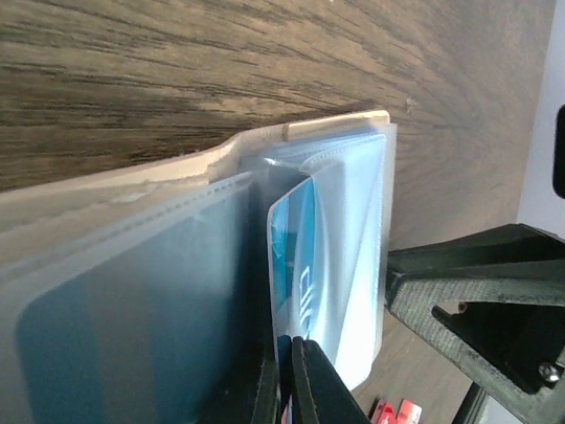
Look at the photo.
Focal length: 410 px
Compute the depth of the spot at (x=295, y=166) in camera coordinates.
0.107 metres.
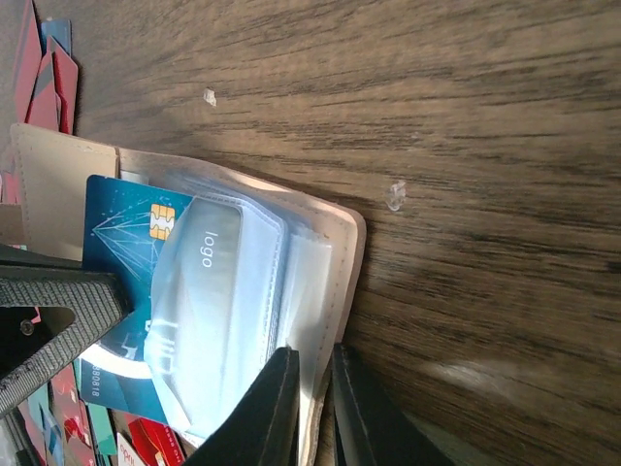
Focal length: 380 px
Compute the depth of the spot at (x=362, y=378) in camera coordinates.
0.074 metres.
